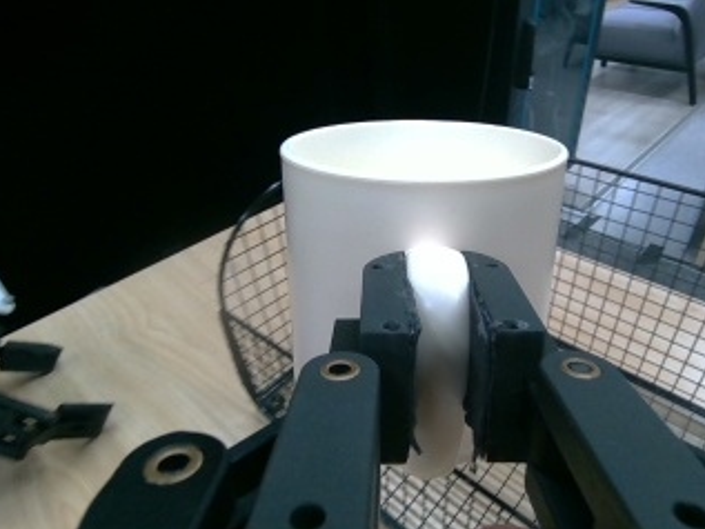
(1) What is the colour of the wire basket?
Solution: Black.
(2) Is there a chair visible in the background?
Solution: Yes, part of a chair is visible in the upper right of the photo.
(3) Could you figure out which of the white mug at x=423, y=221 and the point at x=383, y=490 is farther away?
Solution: point at x=383, y=490
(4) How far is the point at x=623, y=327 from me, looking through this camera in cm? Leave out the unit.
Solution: 40.1
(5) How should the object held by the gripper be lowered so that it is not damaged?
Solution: It should be kept upright and lowered gently, with a steady grip on its handle until it is fully supported.
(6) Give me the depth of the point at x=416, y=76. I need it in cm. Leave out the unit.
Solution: 123.6
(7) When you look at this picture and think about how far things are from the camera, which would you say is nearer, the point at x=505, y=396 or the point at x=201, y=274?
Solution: point at x=505, y=396
